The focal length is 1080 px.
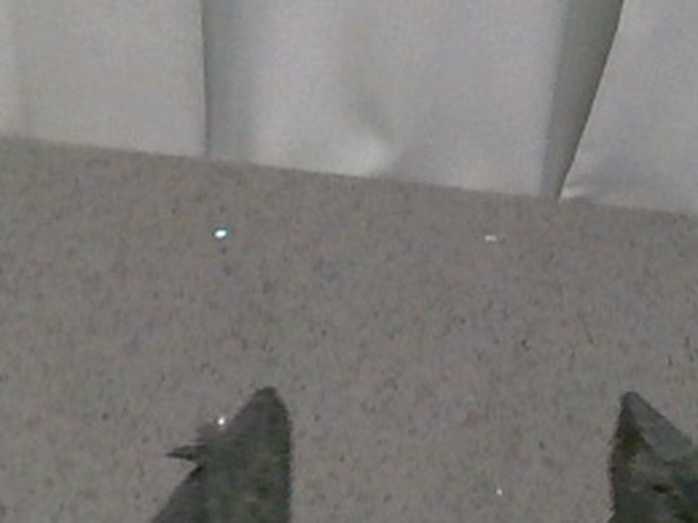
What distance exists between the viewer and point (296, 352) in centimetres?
47.9

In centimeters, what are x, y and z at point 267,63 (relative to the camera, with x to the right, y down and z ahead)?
(-4.3, -10.5, 56.6)

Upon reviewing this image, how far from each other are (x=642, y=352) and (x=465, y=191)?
0.141 meters

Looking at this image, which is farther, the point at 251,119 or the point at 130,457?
the point at 251,119

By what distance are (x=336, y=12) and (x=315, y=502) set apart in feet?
0.831

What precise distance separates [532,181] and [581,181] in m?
0.026

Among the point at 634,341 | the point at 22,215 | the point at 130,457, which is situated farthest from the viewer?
the point at 22,215

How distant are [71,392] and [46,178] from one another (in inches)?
6.42

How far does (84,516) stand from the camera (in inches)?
15.65

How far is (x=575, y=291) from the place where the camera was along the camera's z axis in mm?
528

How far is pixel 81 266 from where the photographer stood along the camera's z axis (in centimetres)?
51.3

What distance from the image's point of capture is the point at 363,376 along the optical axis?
0.470 metres

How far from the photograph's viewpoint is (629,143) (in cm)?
55.9

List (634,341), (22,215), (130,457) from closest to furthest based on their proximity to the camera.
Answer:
(130,457) → (634,341) → (22,215)

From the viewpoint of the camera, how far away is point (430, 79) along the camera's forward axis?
54.8cm

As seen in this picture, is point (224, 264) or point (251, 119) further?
point (251, 119)

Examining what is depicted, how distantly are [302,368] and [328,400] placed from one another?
0.071 ft

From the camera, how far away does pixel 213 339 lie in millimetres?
481

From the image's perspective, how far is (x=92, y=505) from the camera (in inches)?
15.84

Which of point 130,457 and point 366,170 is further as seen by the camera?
point 366,170

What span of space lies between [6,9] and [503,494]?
0.348 m

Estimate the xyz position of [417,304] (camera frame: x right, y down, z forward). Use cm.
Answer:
(3.2, 2.0, 51.1)

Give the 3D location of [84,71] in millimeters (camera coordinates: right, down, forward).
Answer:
(-141, -101, 565)
